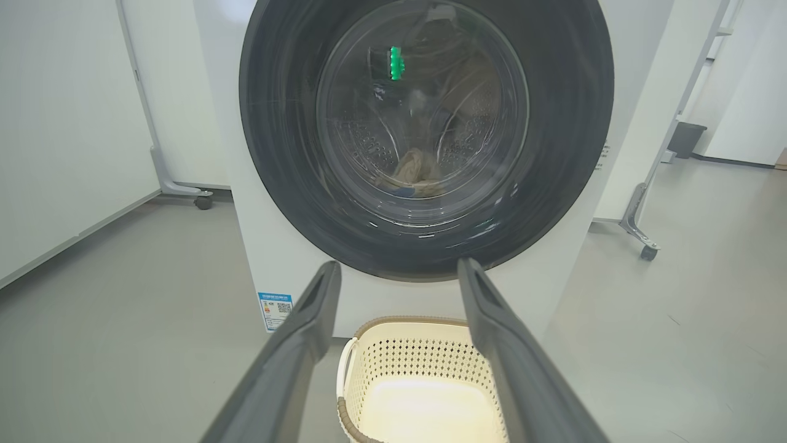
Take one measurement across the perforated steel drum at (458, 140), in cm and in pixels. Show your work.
Actual size ≈ 43.5 cm
Endpoints: (246, 140), (602, 140)
Size in pixels = 602 - 246 = 356 px
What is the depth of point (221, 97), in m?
0.38
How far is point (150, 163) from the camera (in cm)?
94.4
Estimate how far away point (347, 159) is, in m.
0.43
